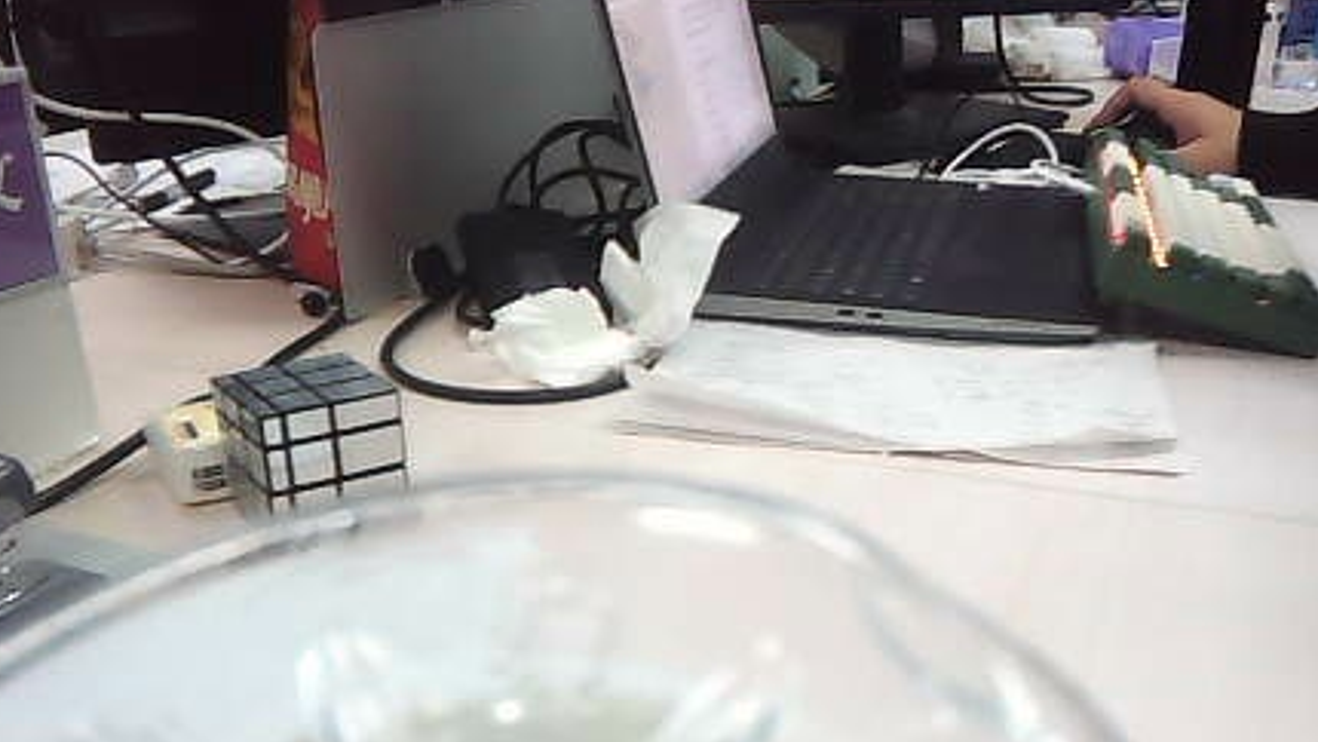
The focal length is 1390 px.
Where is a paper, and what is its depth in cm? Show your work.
Location: (1037, 406)
Endpoints: (631, 381), (1170, 408)
Apparent size = √((1170 - 631)² + (408 - 381)²) = 540 px
True size ≈ 26.7 cm
Depth = focal length × true size / apparent size = 1390 × 26.7 / 540 = 68.7 cm
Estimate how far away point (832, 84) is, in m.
1.467
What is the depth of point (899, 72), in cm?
137.4
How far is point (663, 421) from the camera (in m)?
0.675
